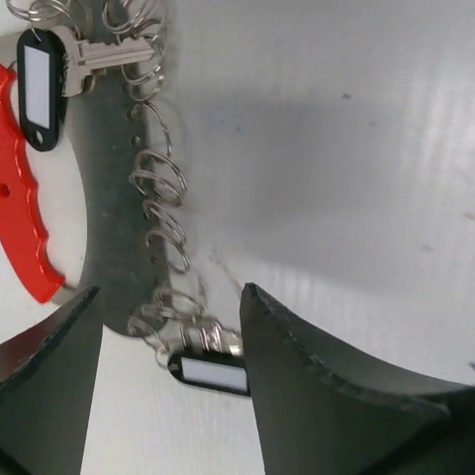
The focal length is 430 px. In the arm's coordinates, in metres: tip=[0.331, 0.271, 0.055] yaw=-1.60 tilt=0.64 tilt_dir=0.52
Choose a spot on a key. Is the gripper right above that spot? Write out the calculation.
Key: at (91, 56)
Going straight down, the gripper lands at: (199, 259)
Gap right in the picture ~ -0.042 m
Gap up in the picture ~ 0.079 m
Picture right, in the arm's axes = (cos(yaw), sin(yaw)) = (cos(-1.60), sin(-1.60)) = (-0.029, -1.000)
Picture up, in the arm's axes = (-sin(yaw), cos(yaw)) = (1.000, -0.029)
Move = gap right * picture right + gap up * picture up = -0.042 * (-0.029, -1.000) + 0.079 * (1.000, -0.029) = (0.080, 0.040) m
Goal = tip + move = (0.331, 0.271) + (0.080, 0.040) = (0.411, 0.311) m
Distance to move = sqrt(0.080**2 + 0.040**2) = 0.089 m
Lined up (within 0.02 m)? 0.089 >= 0.02, so no
